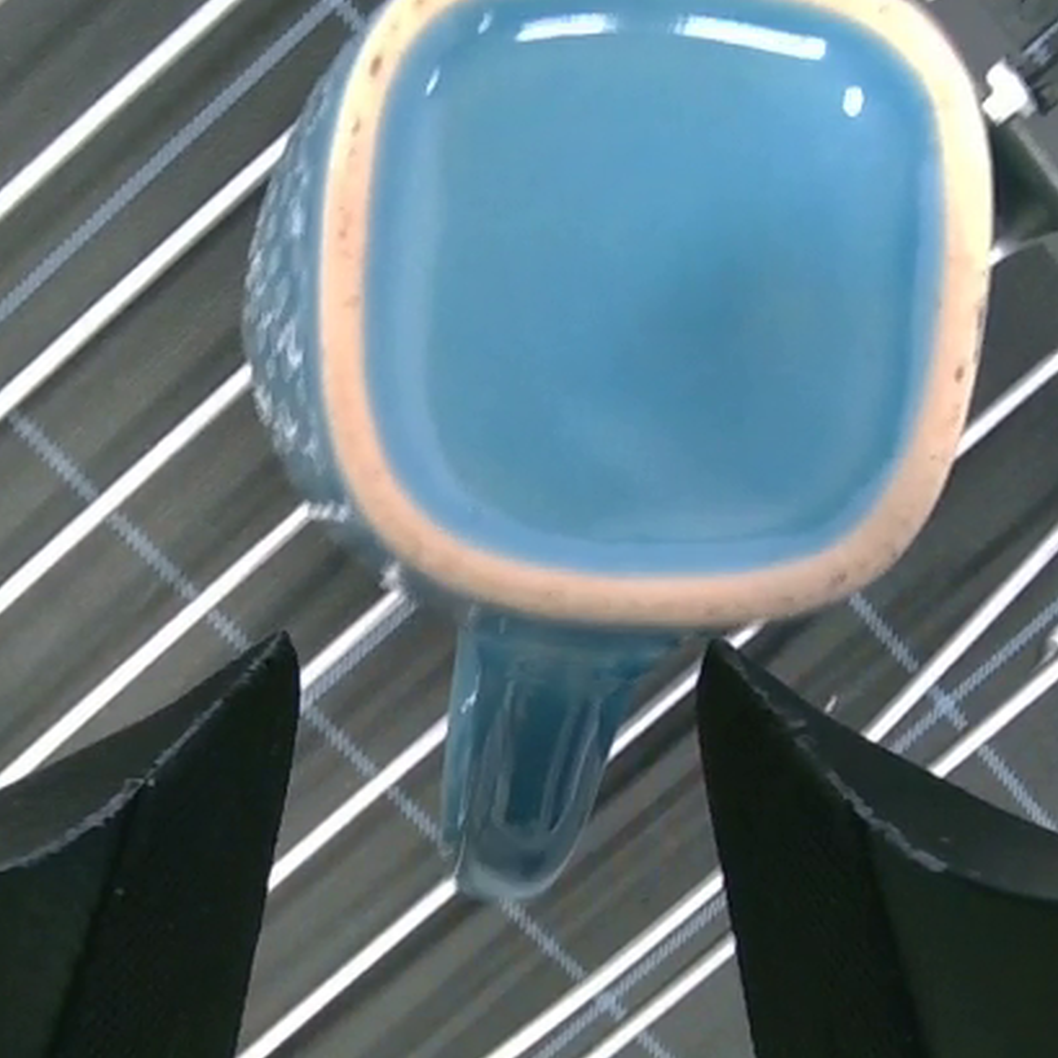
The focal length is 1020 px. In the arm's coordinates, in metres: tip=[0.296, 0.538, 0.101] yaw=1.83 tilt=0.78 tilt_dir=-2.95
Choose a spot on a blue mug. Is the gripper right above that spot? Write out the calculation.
Blue mug: at (616, 288)
Spot straight below the gripper: (494, 662)
Gap right in the picture: about 0.005 m
Gap up in the picture: about 0.044 m
Picture right, in the arm's axes = (cos(yaw), sin(yaw)) = (cos(1.83), sin(1.83)) = (-0.256, 0.967)
Picture up, in the arm's axes = (-sin(yaw), cos(yaw)) = (-0.967, -0.256)
Move = gap right * picture right + gap up * picture up = 0.005 * (-0.256, 0.967) + 0.044 * (-0.967, -0.256) = (-0.044, -0.006) m
Target = tip + move = (0.296, 0.538) + (-0.044, -0.006) = (0.252, 0.532) m
Distance to move = sqrt((-0.044)^2 + (-0.006)^2) = 0.044 m
Lined up (within 0.02 m)? 0.044 >= 0.02, so no
